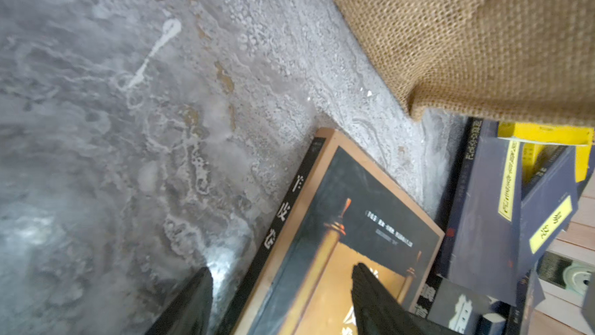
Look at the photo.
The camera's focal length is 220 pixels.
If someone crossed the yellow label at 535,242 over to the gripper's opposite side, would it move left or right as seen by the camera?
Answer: left
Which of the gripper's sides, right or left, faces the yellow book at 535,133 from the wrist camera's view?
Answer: right
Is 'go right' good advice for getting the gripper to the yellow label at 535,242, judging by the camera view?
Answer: yes
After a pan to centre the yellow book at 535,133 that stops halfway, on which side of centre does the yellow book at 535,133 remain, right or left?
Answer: right
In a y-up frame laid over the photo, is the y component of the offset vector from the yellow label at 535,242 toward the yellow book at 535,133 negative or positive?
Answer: positive
